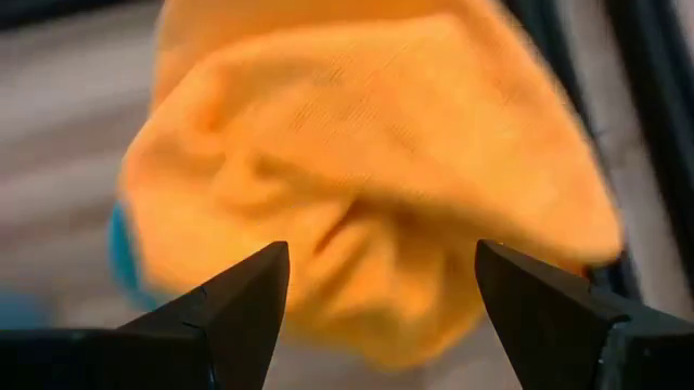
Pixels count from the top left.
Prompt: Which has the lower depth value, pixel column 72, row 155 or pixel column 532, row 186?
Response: That would be pixel column 532, row 186.

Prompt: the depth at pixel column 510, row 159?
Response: Roughly 6.3 inches.

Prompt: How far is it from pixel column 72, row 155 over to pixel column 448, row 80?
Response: The distance is about 9.3 inches.

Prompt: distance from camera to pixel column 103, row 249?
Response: About 8.5 inches from the camera.

